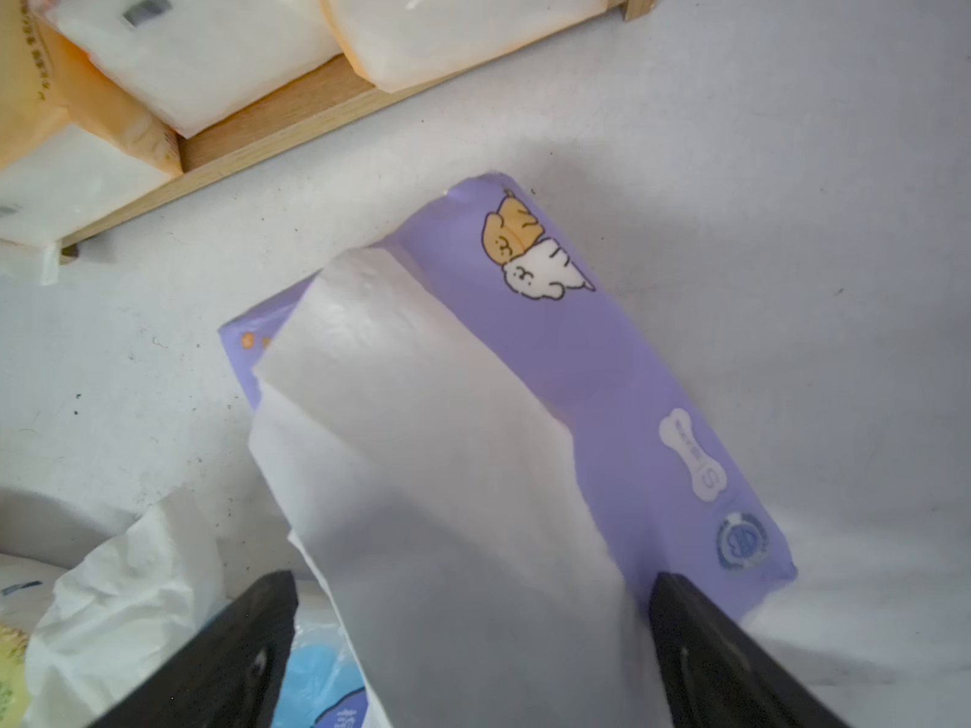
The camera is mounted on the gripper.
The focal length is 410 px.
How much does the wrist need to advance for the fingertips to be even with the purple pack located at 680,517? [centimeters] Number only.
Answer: 0.5
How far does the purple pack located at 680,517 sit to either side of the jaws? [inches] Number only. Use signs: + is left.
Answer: -1.8
